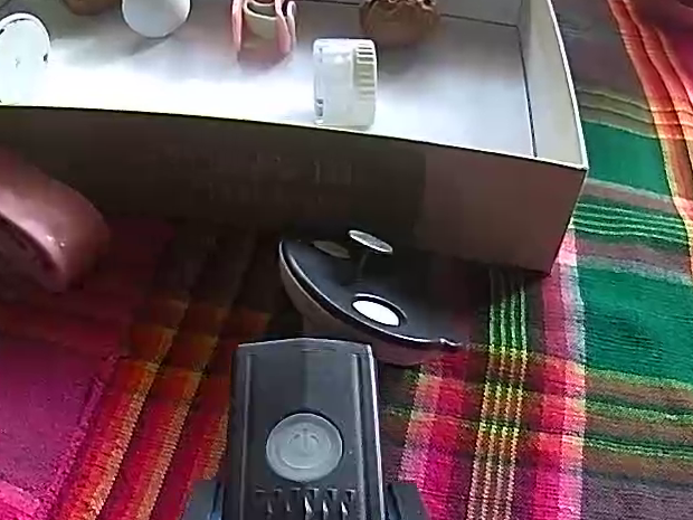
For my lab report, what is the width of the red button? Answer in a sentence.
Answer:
This photo doesn't show any red button.
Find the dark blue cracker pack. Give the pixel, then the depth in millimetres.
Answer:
I can't find the dark blue cracker pack in this picture.
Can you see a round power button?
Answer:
Yep
